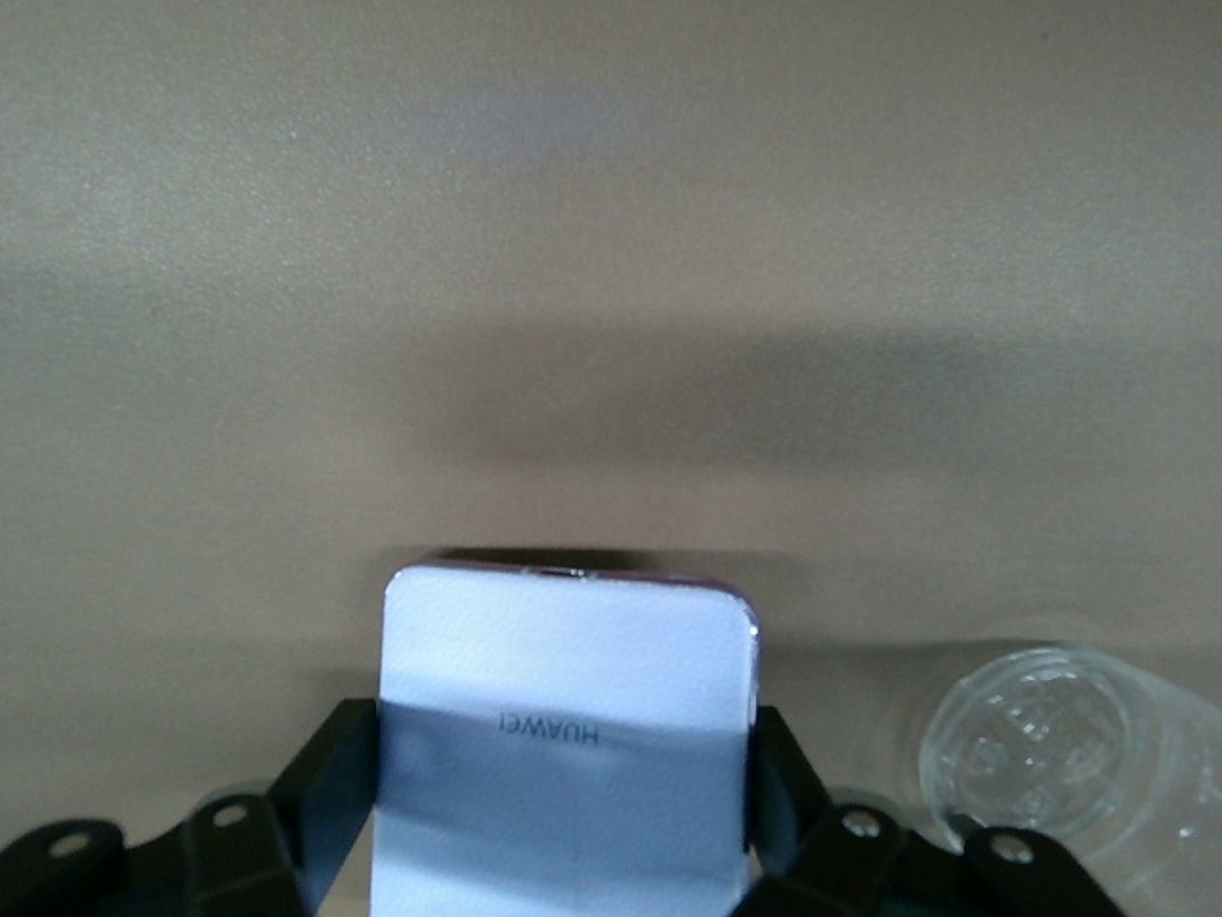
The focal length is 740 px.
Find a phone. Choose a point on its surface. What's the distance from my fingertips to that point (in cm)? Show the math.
Where the fingertips would meet: at (567, 730), depth ≈ 16.4 cm
Phone: at (569, 707), depth ≈ 13.6 cm
Forward = object depth - fingertip depth = 13.6 - 16.4 = -2.8 cm
Right of the fingertips ≈ 0.2 cm
Down from the fingertips ≈ -1.4 cm
Total distance = √(forward² + right² + down²) = √((-2.8)² + 0.2² + (-1.4)²) = 3.1 cm
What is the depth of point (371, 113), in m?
0.144
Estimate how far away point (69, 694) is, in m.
0.163
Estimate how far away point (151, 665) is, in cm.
16.3
